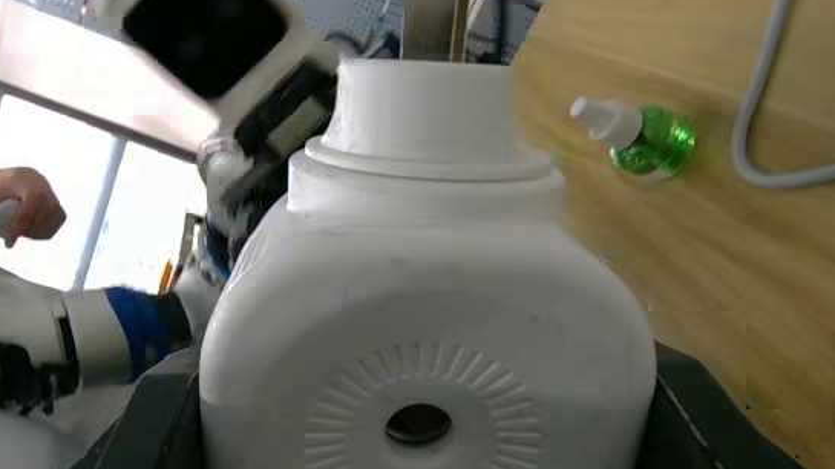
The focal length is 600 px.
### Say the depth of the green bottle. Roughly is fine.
14 in.

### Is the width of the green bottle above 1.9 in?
No.

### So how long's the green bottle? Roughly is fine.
3 in.

